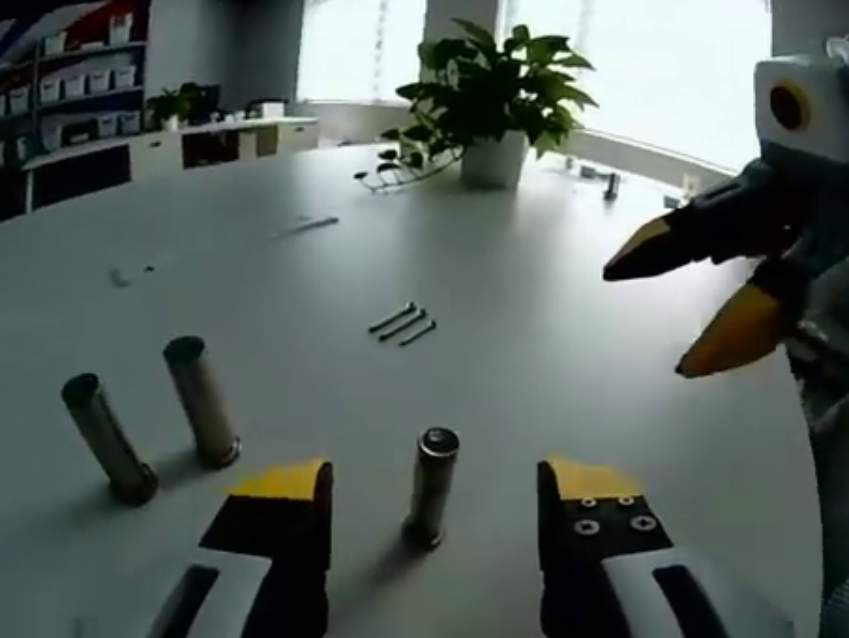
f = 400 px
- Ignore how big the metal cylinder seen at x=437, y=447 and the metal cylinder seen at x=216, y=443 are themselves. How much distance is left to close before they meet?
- 9 centimeters.
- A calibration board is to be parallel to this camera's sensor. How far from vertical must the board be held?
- 31 deg.
